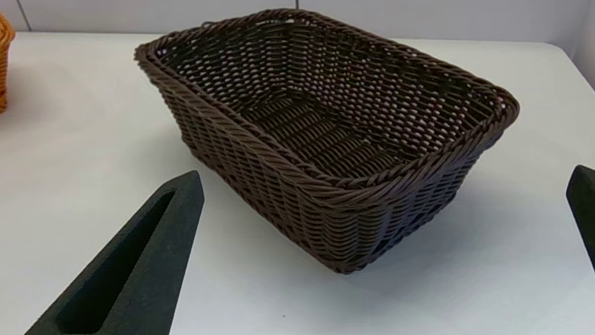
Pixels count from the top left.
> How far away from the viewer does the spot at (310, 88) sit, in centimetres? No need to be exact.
53 cm
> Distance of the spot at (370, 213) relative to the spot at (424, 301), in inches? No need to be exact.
3 in
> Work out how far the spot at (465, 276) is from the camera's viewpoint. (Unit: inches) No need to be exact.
13 in
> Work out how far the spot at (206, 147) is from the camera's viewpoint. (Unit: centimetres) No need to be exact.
42 cm
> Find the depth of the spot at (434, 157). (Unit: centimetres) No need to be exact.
29 cm
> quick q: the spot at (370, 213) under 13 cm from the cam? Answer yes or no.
No
